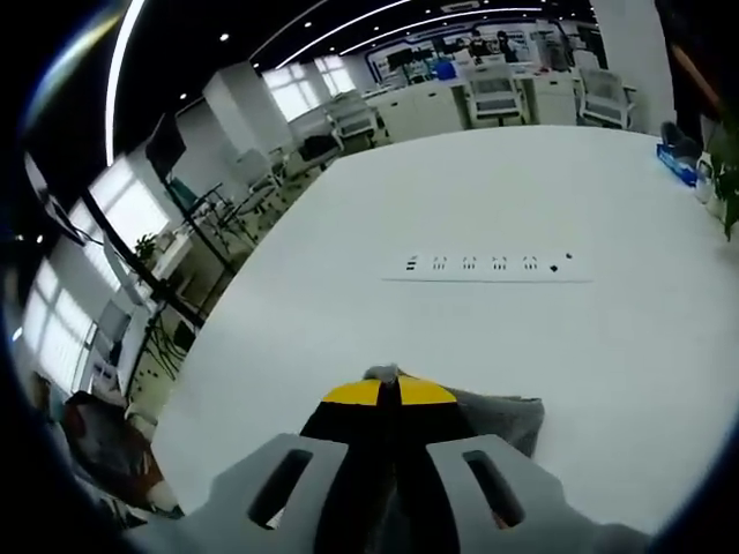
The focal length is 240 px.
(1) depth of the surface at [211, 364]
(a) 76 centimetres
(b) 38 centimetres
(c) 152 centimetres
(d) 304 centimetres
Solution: (b)
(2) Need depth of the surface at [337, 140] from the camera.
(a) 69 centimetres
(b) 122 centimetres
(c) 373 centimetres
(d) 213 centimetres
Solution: (d)
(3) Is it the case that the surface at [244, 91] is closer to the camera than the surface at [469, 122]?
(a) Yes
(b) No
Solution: (b)
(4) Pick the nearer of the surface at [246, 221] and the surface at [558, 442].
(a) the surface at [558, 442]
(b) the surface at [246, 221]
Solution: (a)
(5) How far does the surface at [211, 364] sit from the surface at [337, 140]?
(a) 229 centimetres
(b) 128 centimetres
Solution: (a)
